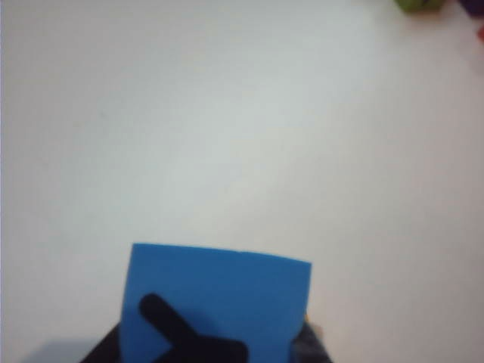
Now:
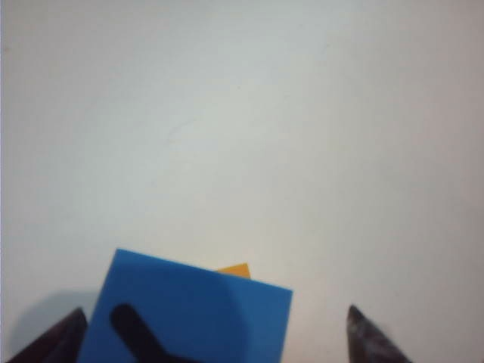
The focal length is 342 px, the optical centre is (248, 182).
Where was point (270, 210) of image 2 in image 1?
[306, 249]
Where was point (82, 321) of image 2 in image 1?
on the gripper
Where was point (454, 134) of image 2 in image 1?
[456, 193]
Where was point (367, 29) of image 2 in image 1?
[381, 105]
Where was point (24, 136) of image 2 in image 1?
[114, 183]
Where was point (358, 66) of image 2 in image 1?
[375, 135]
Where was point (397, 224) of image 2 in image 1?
[410, 265]
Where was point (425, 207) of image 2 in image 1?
[433, 253]
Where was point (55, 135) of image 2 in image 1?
[138, 183]
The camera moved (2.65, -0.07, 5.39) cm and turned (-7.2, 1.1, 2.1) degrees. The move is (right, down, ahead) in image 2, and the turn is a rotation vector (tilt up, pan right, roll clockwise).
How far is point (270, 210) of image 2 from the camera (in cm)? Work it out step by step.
In image 1: (306, 249)
Lens distortion: small
With the camera's turn undone = (306, 249) rotated by (7.2, -1.1, -2.1) degrees = (300, 203)
Parallax in x = 300 - 270 = 30 px
Pixels from centre = 300 - 248 = 52 px
Depth = (focal length * move right - pixels from centre * move ahead) / parallax = (342 * 2.65 - 52 * 5.39) / 30 = (906.3 - 280.28) / 30 = 626.02 / 30 = 20.9 cm
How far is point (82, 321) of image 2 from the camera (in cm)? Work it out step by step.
In image 1: it moves with the camera, so can't triangulate
Estimated depth ~ 9.0 cm
